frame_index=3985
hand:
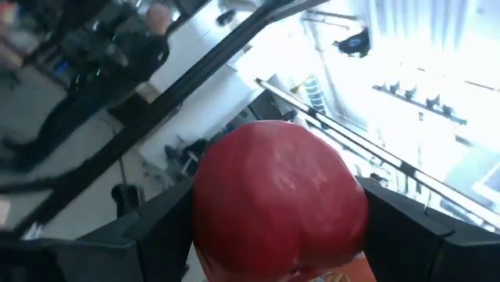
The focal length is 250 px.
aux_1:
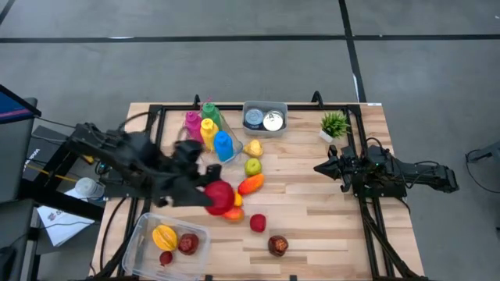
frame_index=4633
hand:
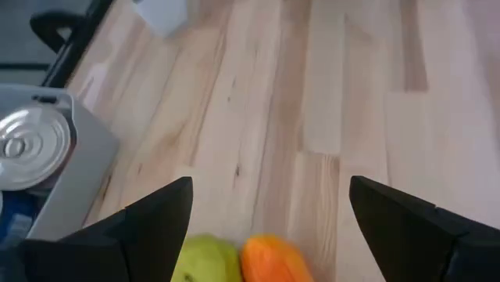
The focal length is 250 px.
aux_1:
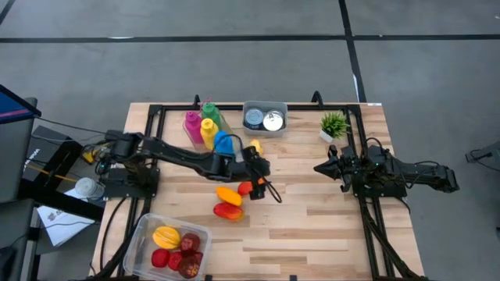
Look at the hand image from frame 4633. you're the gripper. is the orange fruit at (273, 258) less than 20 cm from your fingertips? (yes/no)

yes

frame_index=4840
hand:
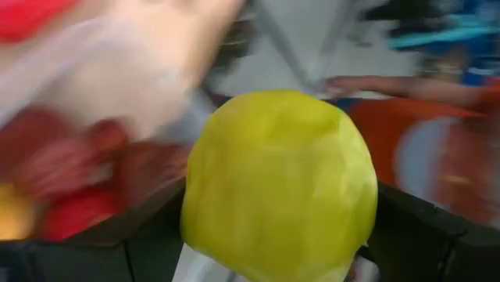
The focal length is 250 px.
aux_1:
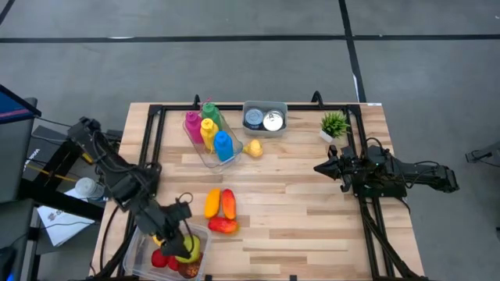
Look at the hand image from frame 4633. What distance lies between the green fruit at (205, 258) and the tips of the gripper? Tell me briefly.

About 10.7 cm.

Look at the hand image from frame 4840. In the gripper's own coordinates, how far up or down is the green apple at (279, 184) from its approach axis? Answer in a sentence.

Nudge it 1.8 cm up.

